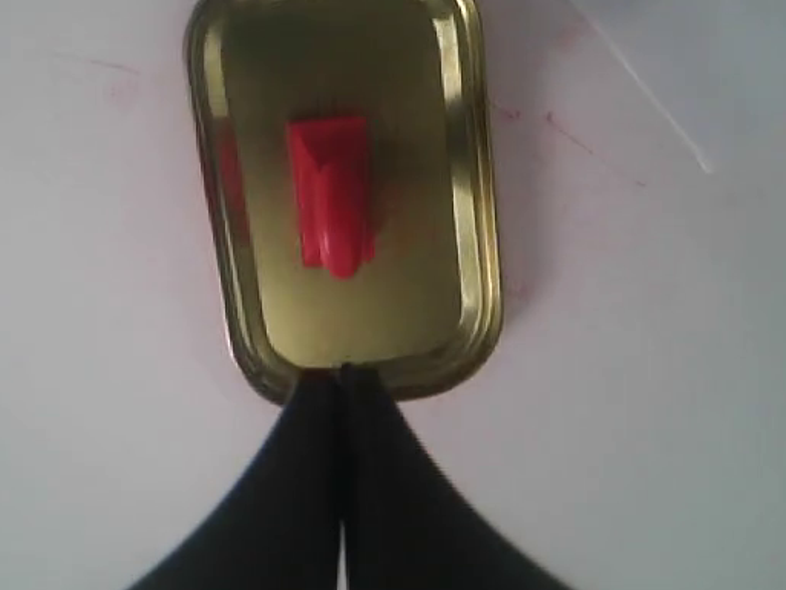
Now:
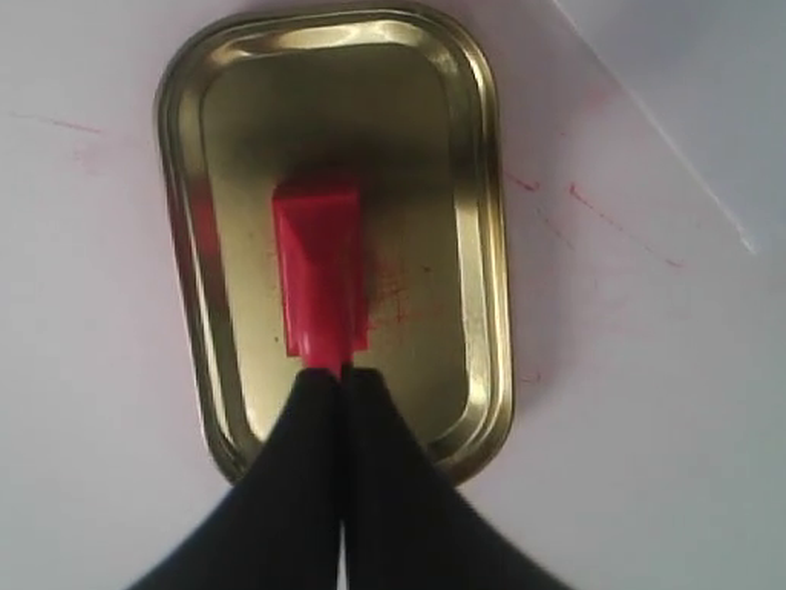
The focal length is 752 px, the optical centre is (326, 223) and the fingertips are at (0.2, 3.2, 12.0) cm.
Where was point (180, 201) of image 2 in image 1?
[206, 131]
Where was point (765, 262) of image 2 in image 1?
[719, 182]
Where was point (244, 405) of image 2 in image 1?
[264, 321]
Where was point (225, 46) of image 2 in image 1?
out of view
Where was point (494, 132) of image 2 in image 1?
[479, 66]
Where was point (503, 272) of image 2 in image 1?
[490, 195]
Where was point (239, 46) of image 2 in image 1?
out of view
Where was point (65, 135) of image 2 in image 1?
[99, 75]
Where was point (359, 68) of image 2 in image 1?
[361, 10]
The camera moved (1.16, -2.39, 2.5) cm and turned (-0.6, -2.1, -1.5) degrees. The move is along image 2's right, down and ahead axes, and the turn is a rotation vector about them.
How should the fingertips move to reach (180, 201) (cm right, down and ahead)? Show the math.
In image 1: (206, 131)
Lens distortion: small
Without the rotation = (206, 131) rotated by (0.6, 2.1, 1.5) degrees = (237, 121)
Parallax in y = 121 - 201 = -80 px
Pixels from centre = 121 - 223 = -102 px
Depth = (focal length · move down - pixels from centre · move ahead) / parallax = (752 · (-2.39) - (-102) · 2.5) / (-80) = (-1797.28 - (-255)) / (-80) = -1542.28 / (-80) = 19.3 cm
Right of the camera = (x - centre x) · depth / focal length = (180 - 326) · 19.3 / 752 = -3.7 cm
Down from the camera = (y - centre y) · depth / focal length = (201 - 223) · 19.3 / 752 = -0.6 cm
Offset = (right, down, depth) - fingertips = (-3.7, -0.6, 19.3) - (0.2, 3.2, 12.0) = (-3.9, -3.8, 7.3) cm
Between the fingers? no
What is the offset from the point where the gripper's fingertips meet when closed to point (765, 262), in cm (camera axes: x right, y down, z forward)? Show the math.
In image 1: (719, 182)
Lens distortion: small
Without the rotation = (719, 182) rotated by (0.6, 2.1, 1.5) degrees = (756, 184)
Parallax in y = 184 - 262 = -78 px
Pixels from centre = 184 - 223 = -39 px
Depth = (focal length · move down - pixels from centre · move ahead) / parallax = (752 · (-2.39) - (-39) · 2.5) / (-78) = (-1797.28 - (-97.5)) / (-78) = -1699.78 / (-78) = 21.8 cm
Right of the camera ≈ 12.5 cm
Down from the camera ≈ 1.1 cm
Offset = (right, down, depth) - fingertips = (12.5, 1.1, 21.8) - (0.2, 3.2, 12.0) = (12.3, -2.1, 9.8) cm
Between the fingers? no
